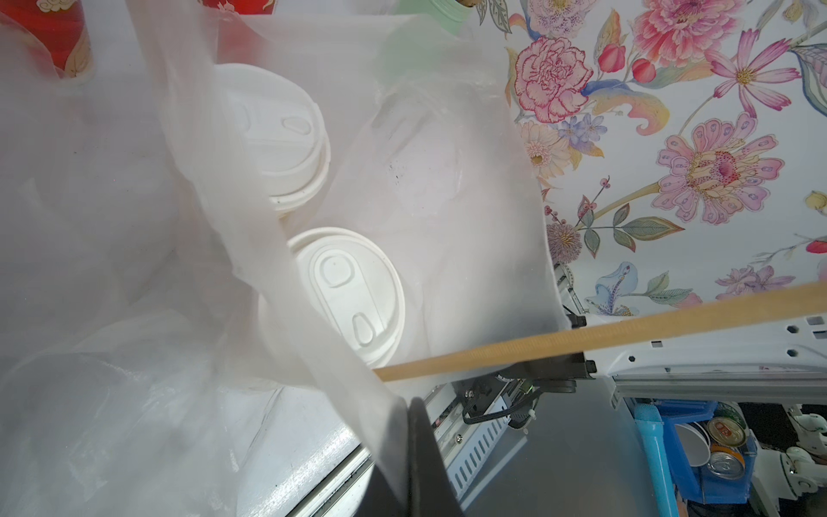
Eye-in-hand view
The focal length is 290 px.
**Can you see if the plastic carrier bag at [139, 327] is left of the fingertips? (Y/N)**
Y

**Would the gripper still be short of the plastic carrier bag after advancing 20 centimeters in the direction it points? (Y/N)**
N

